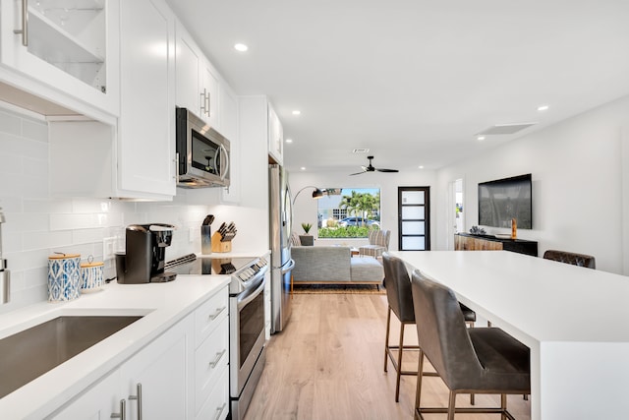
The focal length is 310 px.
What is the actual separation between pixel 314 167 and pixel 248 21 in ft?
20.5

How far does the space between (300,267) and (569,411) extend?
4.15 m

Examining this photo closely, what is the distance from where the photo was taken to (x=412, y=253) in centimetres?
255

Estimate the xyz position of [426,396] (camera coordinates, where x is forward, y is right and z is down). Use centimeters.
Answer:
(209, 76, 128)

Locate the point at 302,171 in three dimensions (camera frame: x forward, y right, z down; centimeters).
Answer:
(868, -35, -109)

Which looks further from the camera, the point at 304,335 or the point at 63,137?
the point at 304,335

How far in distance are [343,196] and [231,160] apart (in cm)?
633

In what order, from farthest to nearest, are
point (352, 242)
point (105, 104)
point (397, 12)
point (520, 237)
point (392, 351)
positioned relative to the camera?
point (352, 242)
point (520, 237)
point (392, 351)
point (397, 12)
point (105, 104)

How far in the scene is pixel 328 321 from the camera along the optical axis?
3.59m

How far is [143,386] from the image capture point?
0.98 metres

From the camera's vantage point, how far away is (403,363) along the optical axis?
257cm

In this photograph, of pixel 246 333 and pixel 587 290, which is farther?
pixel 246 333

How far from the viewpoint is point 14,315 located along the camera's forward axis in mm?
1114

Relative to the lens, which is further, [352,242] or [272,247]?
[352,242]

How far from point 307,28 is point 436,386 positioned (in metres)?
2.61

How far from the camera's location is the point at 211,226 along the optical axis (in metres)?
2.93

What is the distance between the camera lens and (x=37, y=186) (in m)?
1.26

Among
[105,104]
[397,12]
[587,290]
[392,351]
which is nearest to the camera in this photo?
[105,104]

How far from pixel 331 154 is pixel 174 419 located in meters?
5.46

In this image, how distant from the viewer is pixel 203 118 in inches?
83.0

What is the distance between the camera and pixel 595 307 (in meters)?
1.17

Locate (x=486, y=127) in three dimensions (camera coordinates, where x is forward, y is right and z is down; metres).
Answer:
(4.19, 2.36, -1.13)

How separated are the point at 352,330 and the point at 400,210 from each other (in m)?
6.08
